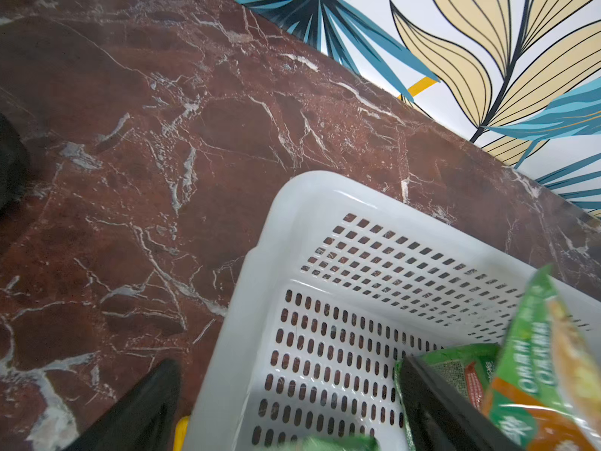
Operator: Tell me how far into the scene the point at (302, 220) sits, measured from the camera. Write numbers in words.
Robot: six inches
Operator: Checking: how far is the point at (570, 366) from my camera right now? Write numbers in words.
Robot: six inches
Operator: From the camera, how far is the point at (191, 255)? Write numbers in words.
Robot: eight inches
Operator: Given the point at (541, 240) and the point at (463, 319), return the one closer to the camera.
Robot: the point at (463, 319)
